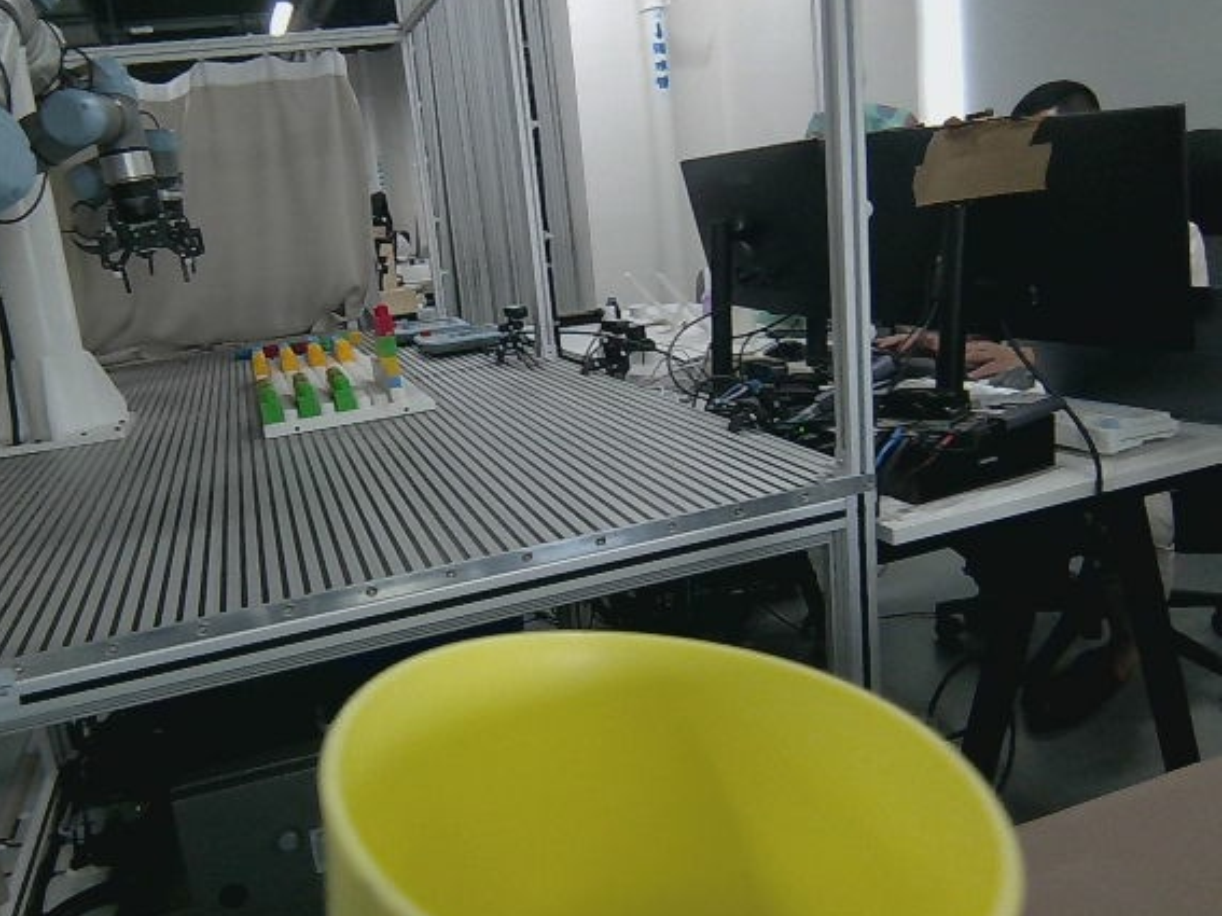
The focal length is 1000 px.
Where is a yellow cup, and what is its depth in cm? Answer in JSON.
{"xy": [539, 794], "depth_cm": 15.9}
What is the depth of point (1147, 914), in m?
0.410
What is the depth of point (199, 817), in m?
1.187
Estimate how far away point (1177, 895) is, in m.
0.418
